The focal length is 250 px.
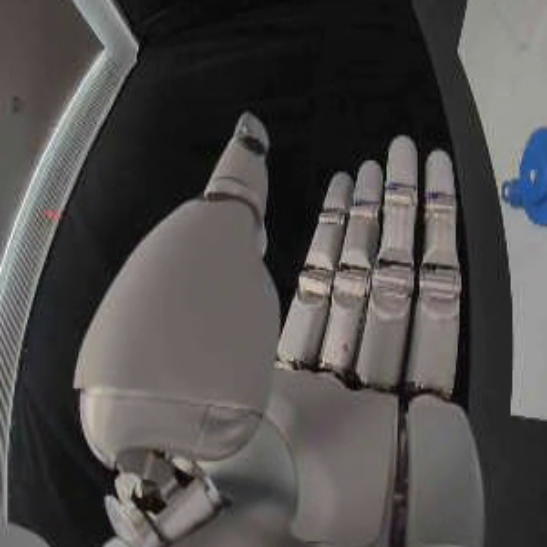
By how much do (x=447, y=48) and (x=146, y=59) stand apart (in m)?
1.715

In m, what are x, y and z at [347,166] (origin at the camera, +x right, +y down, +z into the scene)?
(0.231, -0.259, 0.710)

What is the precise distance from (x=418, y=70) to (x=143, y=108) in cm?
133.3

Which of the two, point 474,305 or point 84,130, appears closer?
point 474,305

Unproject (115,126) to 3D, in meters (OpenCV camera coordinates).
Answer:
(-0.911, -0.645, 1.123)

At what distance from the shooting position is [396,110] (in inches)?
27.56

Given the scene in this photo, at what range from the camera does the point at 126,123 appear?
1.096 meters

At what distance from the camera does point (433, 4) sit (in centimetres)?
28.5

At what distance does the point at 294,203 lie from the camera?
73.2 cm

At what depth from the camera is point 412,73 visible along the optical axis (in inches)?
27.88

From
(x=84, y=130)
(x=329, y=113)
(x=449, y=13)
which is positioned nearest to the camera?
(x=449, y=13)

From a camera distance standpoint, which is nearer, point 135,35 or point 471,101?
point 471,101

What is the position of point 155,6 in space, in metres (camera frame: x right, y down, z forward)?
(-0.758, -1.338, 1.064)

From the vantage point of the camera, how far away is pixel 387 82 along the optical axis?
731 millimetres

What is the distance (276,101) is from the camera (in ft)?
2.763

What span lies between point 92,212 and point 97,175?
19.1 cm

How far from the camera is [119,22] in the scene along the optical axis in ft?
3.536

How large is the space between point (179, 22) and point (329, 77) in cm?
112.2

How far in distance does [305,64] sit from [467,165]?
2.680 ft

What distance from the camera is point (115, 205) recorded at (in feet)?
3.114

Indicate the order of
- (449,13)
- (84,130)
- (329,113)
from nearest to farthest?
(449,13), (329,113), (84,130)

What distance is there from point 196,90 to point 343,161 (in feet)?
2.522

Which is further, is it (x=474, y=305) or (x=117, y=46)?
(x=117, y=46)
